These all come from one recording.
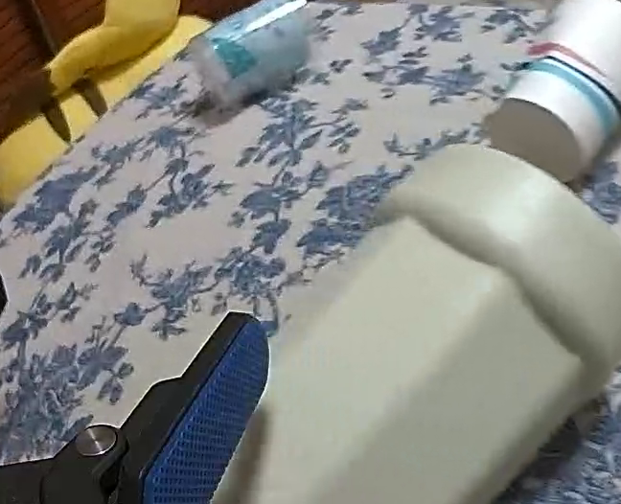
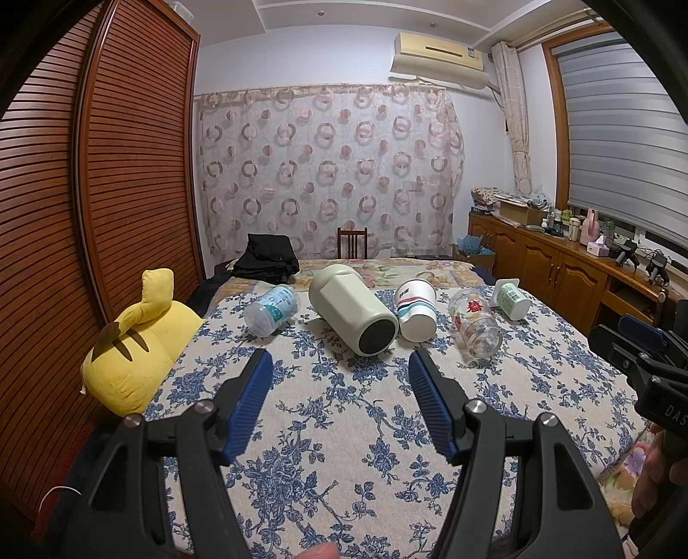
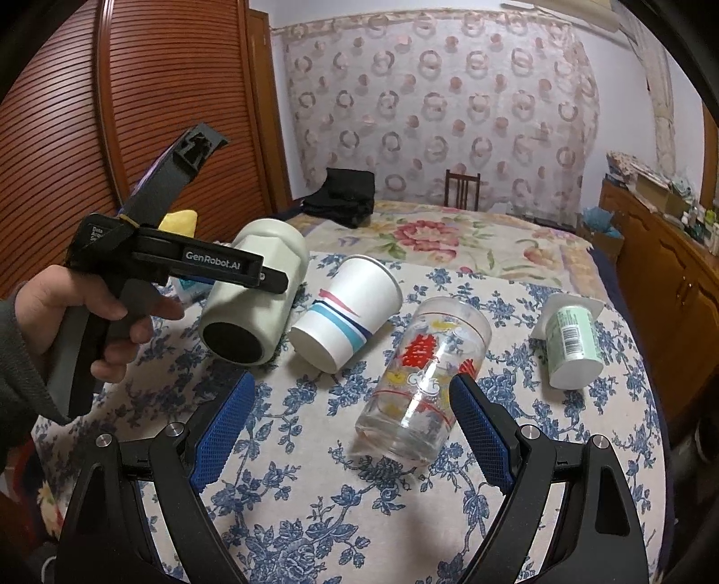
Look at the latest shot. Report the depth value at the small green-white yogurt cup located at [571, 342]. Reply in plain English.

Around 15.8 cm.

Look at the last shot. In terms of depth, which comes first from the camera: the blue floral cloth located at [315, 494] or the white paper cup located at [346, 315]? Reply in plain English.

The blue floral cloth is closer.

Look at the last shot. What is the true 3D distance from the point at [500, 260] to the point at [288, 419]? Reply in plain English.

My estimate is 87.4 cm.

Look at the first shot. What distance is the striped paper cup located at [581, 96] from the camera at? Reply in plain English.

Roughly 22.3 cm.

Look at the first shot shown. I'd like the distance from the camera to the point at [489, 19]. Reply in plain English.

It's 38.3 cm away.

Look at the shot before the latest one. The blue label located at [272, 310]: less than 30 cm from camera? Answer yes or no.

no

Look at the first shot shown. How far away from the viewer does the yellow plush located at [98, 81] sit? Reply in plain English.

The yellow plush located at [98, 81] sits about 71.6 cm away.

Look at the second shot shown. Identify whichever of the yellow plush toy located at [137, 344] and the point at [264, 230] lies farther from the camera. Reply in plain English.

I'd go with the point at [264, 230].

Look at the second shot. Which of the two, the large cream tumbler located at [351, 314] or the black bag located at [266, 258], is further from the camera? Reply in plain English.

The black bag lies farther out.

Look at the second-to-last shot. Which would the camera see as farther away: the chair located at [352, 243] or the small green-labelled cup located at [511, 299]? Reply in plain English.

The chair, by depth.

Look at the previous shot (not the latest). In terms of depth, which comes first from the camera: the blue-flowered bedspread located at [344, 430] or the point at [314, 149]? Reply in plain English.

The blue-flowered bedspread located at [344, 430] is closer.

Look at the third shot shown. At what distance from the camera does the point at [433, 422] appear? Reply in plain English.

Estimated at 13.1 cm.

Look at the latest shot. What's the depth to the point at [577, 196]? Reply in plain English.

132.7 cm, roughly.

